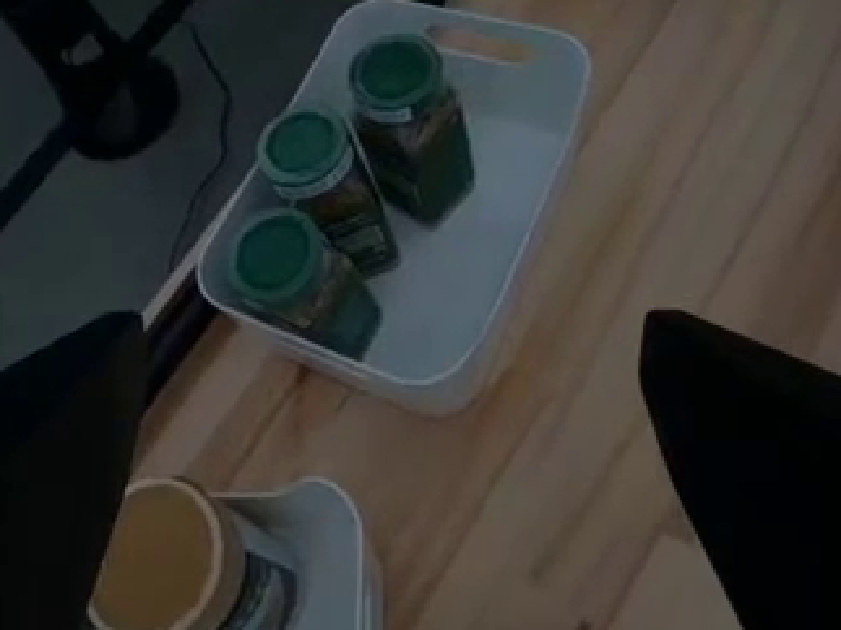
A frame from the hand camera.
> How far is the tan-lidded jar @ x=196, y=589 from me, looking through this camera?
[A] 0.295 meters
[B] 0.156 meters
A
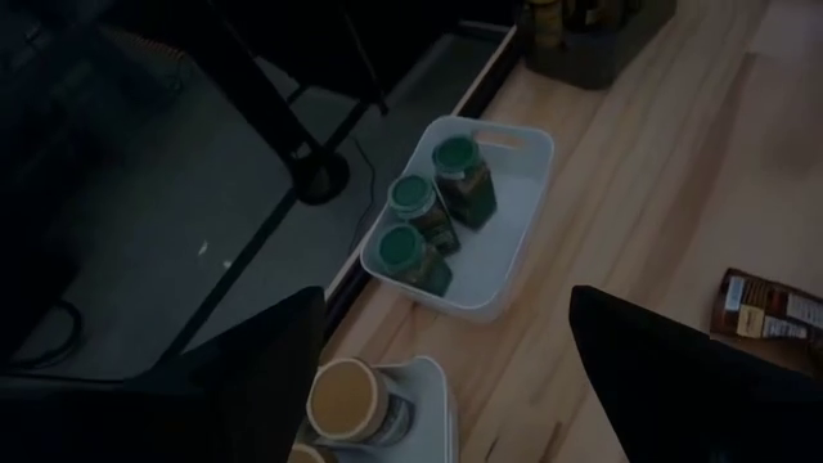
> How far is the tan-lidded jar @ x=358, y=410 from me, looking through this camera?
[A] 0.600 meters
[B] 0.298 meters
B
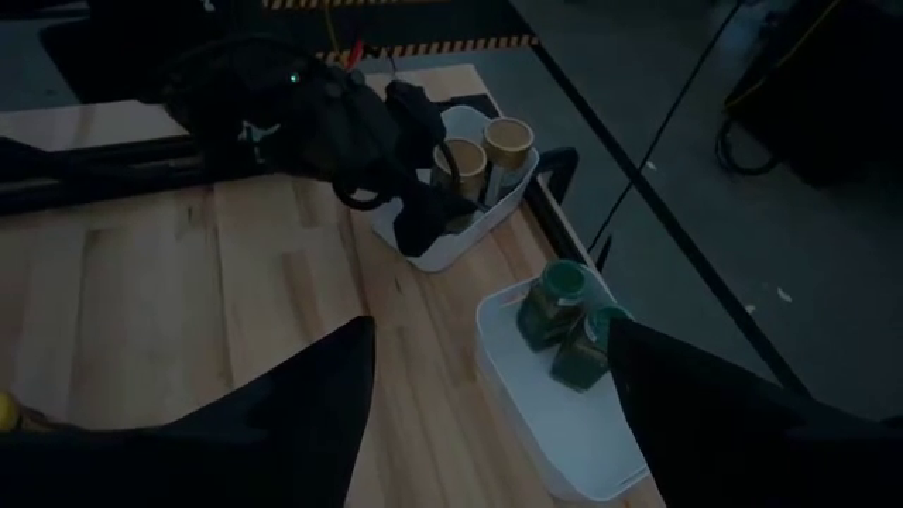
> How far is the green jar @ x=550, y=311 from me, looking through this camera?
[A] 0.275 meters
[B] 0.176 meters
[C] 0.432 meters
[D] 0.676 meters
C
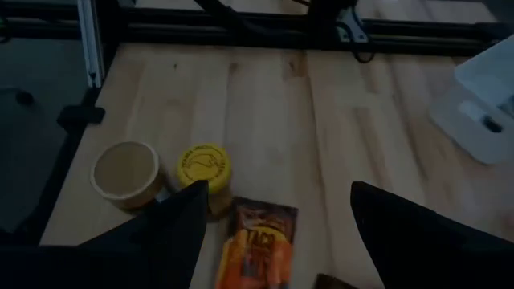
> How far is the yellow lid @ x=204, y=161 from me, looking through this camera?
[A] 0.234 meters
[B] 0.121 meters
A
